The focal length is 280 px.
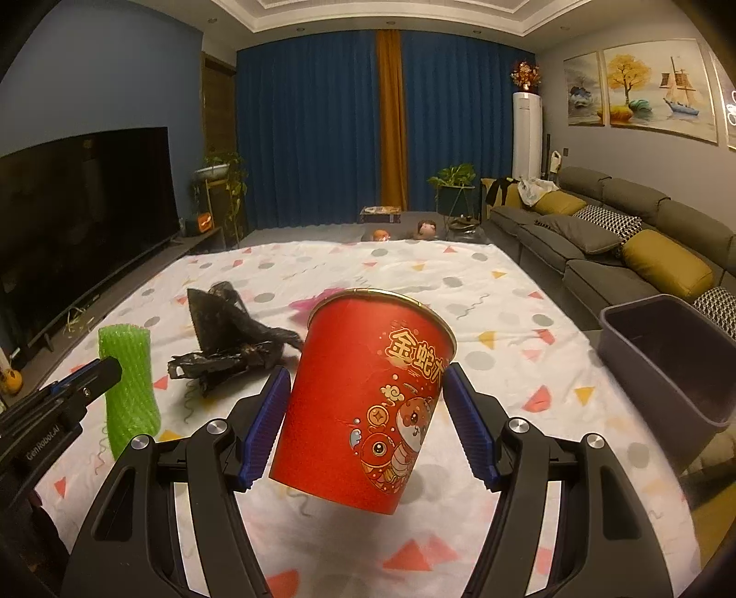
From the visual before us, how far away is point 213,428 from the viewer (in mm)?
70

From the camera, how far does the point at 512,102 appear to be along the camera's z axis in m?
2.422

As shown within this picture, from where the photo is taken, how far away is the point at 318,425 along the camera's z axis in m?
0.091

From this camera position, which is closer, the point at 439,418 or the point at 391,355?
the point at 391,355

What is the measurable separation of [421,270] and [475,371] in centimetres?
24.4

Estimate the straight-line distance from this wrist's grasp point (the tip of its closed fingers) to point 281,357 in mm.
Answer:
184

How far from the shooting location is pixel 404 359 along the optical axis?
10.4cm

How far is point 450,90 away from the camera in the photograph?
8.044ft

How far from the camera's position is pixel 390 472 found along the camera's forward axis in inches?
3.43

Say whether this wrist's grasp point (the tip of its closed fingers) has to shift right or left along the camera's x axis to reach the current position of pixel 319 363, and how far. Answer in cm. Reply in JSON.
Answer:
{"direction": "left", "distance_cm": 1.9}

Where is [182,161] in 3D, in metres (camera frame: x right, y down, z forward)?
(-1.501, -1.142, 1.770)

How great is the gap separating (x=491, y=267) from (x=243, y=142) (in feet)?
10.985

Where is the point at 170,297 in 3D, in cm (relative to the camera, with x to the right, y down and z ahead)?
(-35.1, -0.7, 42.5)

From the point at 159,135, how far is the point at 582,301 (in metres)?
2.707

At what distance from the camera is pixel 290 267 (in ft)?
1.667

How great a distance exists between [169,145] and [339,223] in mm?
2095

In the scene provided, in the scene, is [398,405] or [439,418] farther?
[439,418]

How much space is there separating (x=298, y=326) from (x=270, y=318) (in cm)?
4.8

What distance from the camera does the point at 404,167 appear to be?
293.7 cm

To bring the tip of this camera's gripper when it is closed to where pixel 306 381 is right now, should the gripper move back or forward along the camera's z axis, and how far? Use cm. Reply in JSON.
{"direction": "back", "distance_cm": 2.4}

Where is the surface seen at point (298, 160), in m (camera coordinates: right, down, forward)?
(-0.763, -1.592, 2.892)

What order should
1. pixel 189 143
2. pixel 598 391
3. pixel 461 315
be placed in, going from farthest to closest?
pixel 189 143
pixel 461 315
pixel 598 391

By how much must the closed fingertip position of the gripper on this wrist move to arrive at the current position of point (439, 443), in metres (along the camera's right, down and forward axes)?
(0.056, 0.073, 0.066)

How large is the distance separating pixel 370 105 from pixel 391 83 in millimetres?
363

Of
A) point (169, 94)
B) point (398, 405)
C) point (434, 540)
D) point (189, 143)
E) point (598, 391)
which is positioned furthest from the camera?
point (189, 143)

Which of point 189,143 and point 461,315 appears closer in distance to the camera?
point 461,315

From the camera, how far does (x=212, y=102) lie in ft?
6.760
